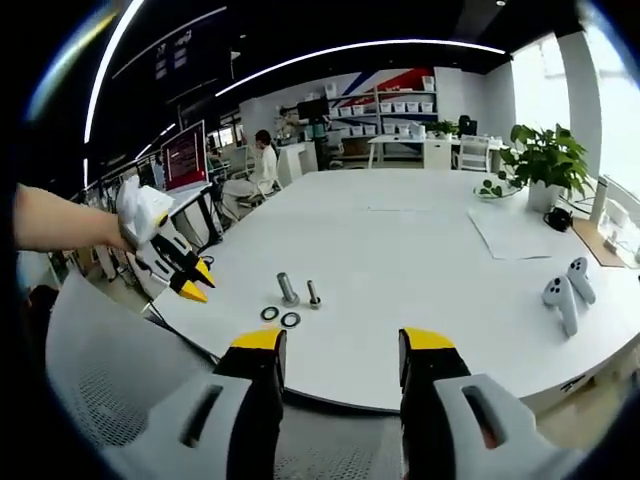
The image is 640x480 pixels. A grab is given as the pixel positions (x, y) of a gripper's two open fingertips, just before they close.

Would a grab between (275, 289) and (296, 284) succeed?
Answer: Yes

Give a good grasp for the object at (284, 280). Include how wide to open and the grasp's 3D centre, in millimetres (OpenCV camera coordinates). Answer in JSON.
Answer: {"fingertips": [[276, 290], [296, 287]], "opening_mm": 37, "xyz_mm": [-87, 90, 362]}

